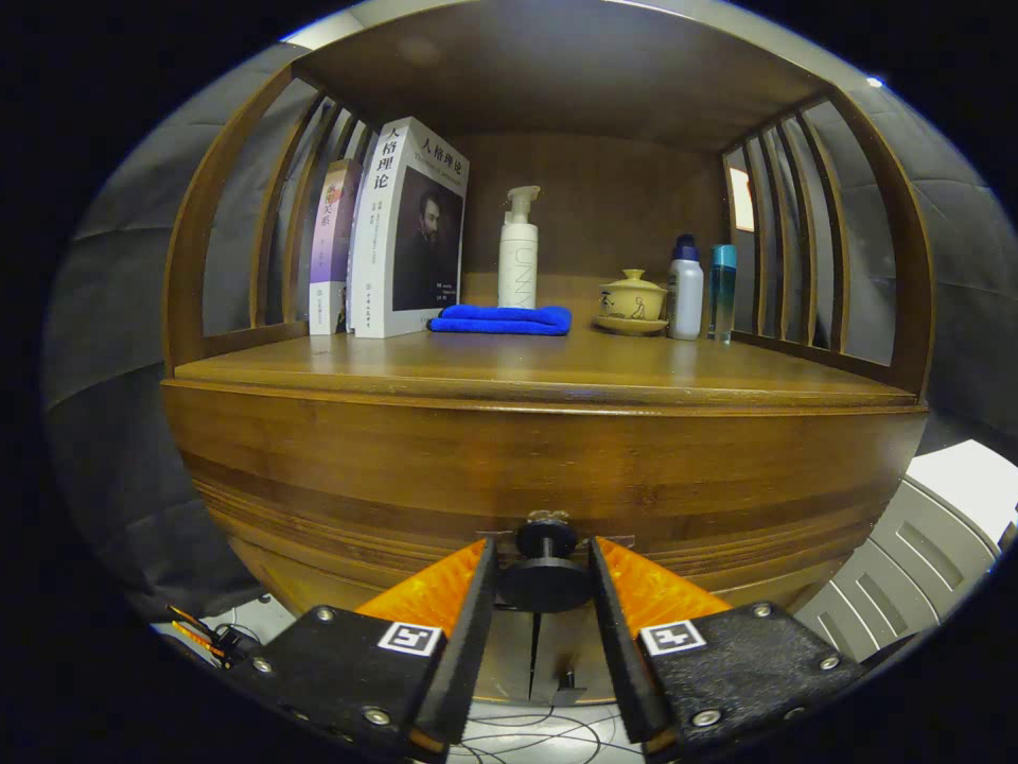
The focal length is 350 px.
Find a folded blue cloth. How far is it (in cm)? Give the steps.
Position in the image: (502, 319)
Edges: (432, 319), (571, 321)
Size in pixels = sqrt((571 - 432)**2 + (321 - 319)**2) = 139 px
Physical size ~ 13.9 cm
Depth = focal length * physical size / size in pixels = 350 * 13.9 / 139 = 35.0 cm
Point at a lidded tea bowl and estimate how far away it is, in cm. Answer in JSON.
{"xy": [633, 299], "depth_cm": 34.5}
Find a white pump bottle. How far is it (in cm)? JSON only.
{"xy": [518, 255], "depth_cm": 35.0}
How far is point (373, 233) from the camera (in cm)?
25.0
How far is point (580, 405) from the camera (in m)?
0.141
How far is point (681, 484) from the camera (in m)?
0.147
